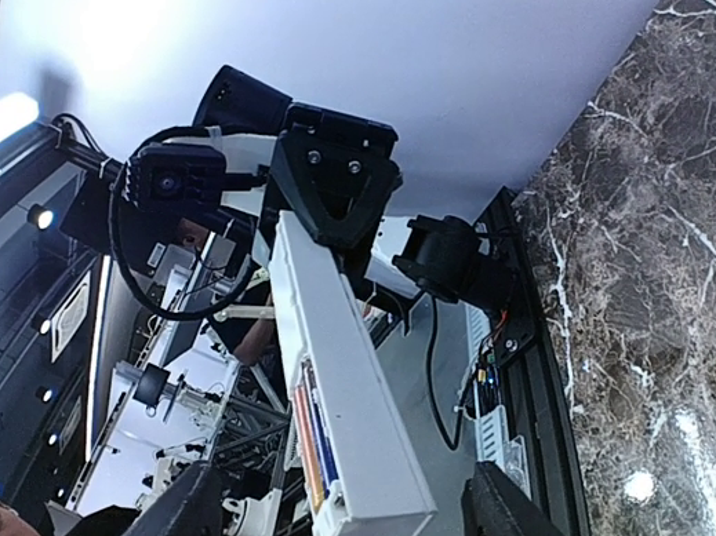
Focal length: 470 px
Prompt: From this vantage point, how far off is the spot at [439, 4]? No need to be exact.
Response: It's 54cm away.

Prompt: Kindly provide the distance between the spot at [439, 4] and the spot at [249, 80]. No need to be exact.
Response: Just about 36cm.

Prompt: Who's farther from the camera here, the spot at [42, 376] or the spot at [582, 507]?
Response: The spot at [42, 376] sits farther back.

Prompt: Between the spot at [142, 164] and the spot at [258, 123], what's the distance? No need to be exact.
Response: ~11cm

